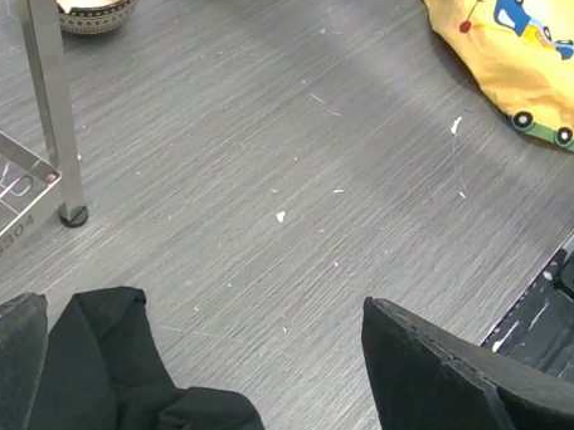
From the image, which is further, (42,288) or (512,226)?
(512,226)

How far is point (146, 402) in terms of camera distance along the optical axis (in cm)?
32.9

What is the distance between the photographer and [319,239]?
0.479 m

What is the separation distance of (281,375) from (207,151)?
0.213 meters

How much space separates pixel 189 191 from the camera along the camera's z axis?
0.472m

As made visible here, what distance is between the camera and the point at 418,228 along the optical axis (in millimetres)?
512

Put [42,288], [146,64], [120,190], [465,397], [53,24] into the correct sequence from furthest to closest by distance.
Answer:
[146,64] → [120,190] → [42,288] → [53,24] → [465,397]

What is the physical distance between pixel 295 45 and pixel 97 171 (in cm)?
26.8

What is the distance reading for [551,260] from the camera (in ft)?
1.740

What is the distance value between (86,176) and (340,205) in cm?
22.7

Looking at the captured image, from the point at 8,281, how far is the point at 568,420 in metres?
0.404

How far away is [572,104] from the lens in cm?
59.3

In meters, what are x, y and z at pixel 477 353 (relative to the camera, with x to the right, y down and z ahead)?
(0.034, 0.025, 0.103)

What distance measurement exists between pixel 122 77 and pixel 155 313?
9.78 inches

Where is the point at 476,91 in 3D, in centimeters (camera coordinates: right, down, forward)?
(20.3, -13.4, 63.1)

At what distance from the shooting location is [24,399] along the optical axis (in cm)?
12.1

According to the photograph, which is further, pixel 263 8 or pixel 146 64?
pixel 263 8

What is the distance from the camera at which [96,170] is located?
1.506 ft

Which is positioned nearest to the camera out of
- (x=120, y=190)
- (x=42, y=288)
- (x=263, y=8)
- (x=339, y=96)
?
(x=42, y=288)

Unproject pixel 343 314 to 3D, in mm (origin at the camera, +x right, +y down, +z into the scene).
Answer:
(44, 81, 446)

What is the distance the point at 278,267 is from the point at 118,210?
14.2 centimetres

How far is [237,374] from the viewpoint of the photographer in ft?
1.303

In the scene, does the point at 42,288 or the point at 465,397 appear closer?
the point at 465,397
